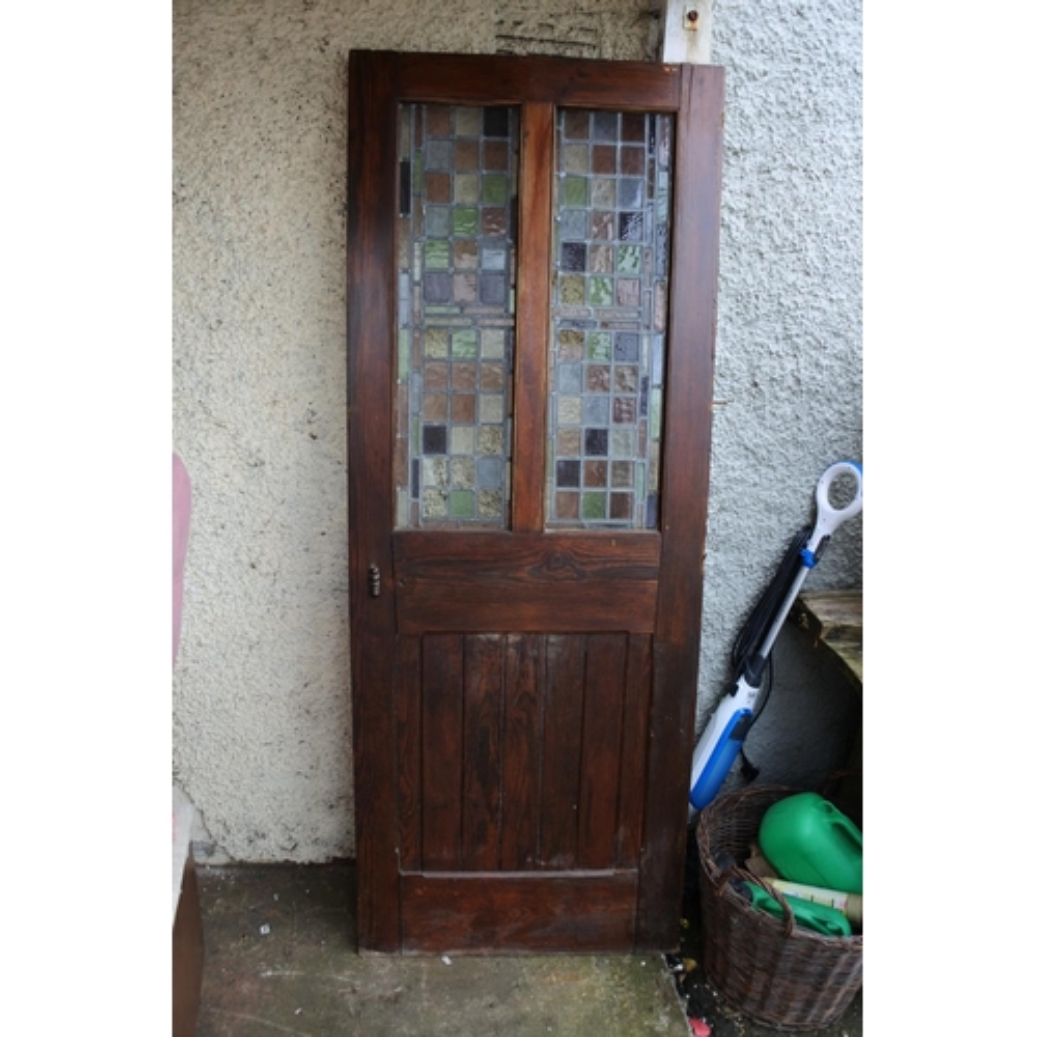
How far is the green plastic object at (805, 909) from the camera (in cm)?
225.4
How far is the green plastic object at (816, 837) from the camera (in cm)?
237.1
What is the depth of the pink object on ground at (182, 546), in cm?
128.3
